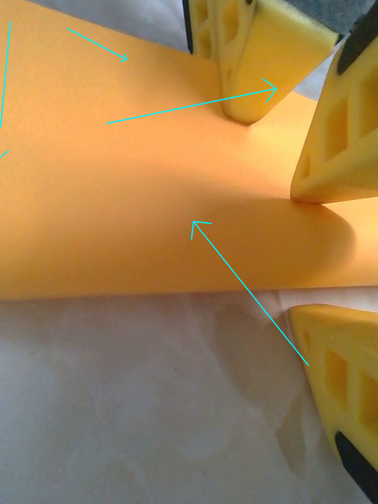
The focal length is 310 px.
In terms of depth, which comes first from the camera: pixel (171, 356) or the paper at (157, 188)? pixel (171, 356)
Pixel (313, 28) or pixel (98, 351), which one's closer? pixel (98, 351)
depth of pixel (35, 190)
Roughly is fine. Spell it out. eight centimetres
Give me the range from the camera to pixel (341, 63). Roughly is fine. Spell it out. six centimetres
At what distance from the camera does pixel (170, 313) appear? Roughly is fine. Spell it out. eight centimetres
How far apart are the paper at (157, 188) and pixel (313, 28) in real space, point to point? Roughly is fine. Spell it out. seven centimetres
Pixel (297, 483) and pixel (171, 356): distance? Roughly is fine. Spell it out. four centimetres
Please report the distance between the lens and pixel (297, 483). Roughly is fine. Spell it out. six centimetres
